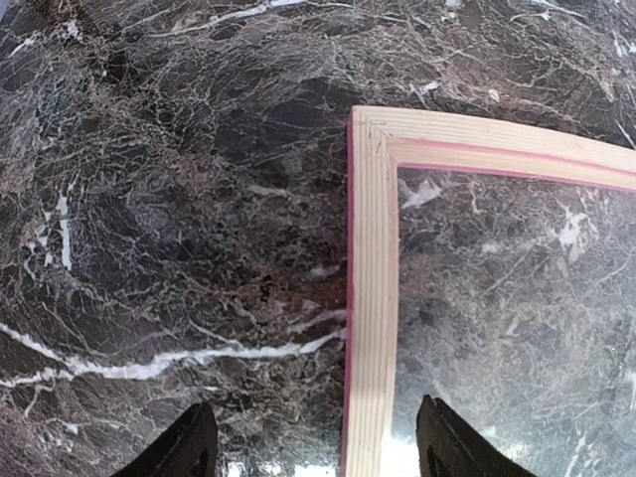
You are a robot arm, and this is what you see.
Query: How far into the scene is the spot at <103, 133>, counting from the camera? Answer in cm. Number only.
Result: 14.8
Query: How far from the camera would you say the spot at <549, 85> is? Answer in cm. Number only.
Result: 15.0
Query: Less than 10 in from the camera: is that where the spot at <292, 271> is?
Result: Yep
